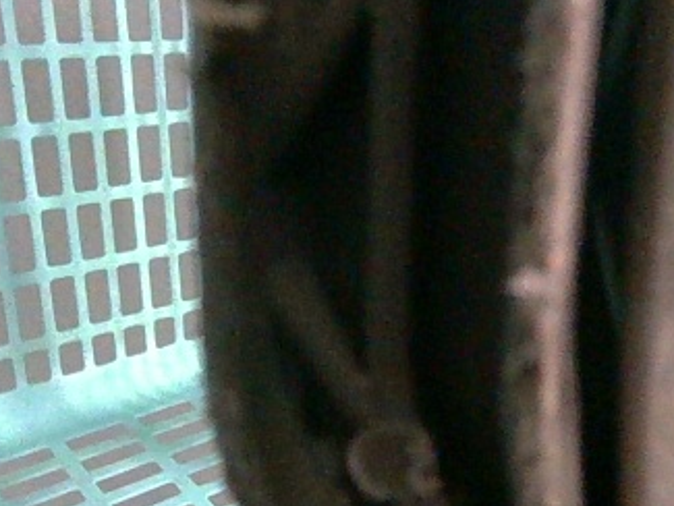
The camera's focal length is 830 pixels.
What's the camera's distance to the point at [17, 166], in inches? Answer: 11.6 inches
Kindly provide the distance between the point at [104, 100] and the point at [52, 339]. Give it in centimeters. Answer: 9.0 centimeters
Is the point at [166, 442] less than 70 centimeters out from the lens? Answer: Yes
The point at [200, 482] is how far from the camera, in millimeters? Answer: 300 millimeters
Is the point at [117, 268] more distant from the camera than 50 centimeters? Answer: No
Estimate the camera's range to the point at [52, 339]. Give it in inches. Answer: 12.4 inches
